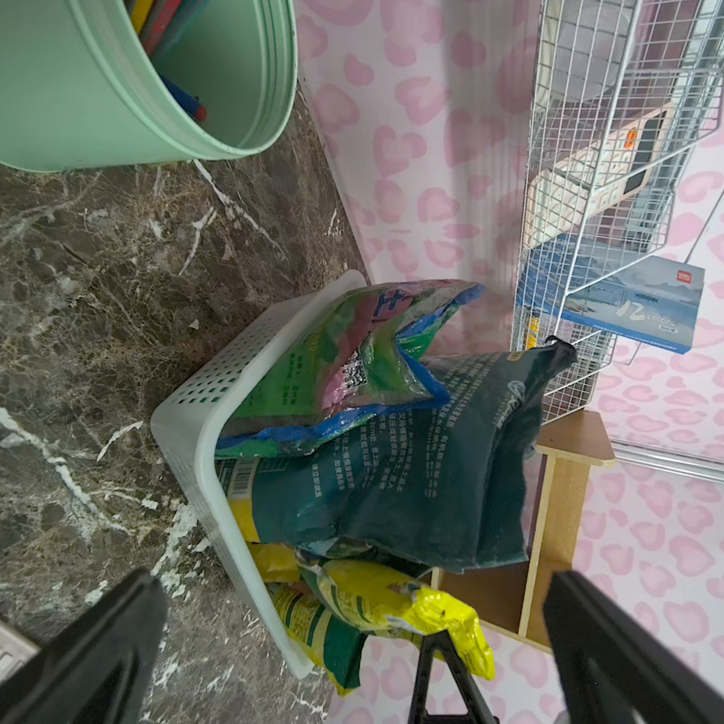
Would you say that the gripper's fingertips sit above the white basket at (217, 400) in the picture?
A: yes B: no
B
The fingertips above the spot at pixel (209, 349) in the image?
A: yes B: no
B
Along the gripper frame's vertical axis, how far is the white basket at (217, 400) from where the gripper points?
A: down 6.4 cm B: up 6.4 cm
A
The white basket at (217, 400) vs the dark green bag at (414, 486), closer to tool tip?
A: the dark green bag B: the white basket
A
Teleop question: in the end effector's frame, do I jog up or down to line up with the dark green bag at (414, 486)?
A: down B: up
A
